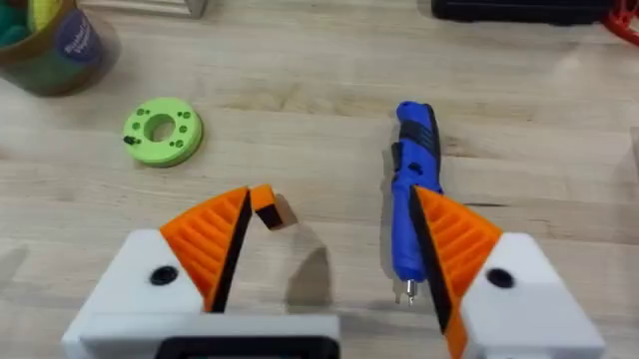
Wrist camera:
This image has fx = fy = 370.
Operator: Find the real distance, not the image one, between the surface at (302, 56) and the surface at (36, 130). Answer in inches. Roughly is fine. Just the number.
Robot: 14
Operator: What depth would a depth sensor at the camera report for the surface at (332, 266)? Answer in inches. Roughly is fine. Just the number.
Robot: 16
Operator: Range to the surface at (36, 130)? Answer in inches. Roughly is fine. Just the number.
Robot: 18
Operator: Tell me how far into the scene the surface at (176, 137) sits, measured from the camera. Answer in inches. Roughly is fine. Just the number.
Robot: 17
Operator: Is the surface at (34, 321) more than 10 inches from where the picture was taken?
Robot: Yes.
